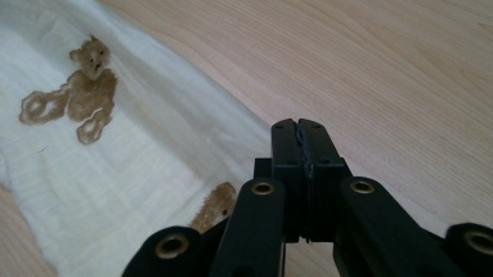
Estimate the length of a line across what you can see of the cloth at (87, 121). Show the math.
Physical size ≈ 13.2 cm
Edge pixels: (20, 209), (153, 37)
Size in pixels = √((153 - 20)² + (209 - 37)²) = 217 px
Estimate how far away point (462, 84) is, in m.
0.188
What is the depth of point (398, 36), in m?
0.212
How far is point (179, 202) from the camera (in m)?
0.150
